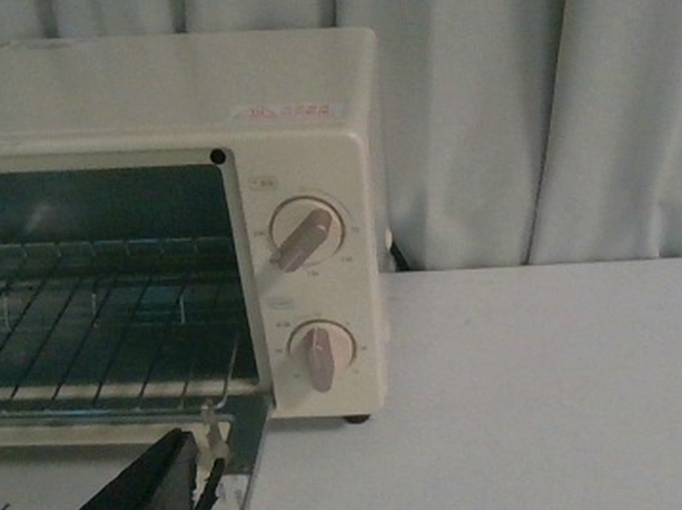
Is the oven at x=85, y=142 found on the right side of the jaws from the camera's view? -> no
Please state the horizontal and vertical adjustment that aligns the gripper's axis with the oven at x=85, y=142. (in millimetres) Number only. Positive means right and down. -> -165, 61
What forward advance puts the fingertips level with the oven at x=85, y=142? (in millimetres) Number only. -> 266
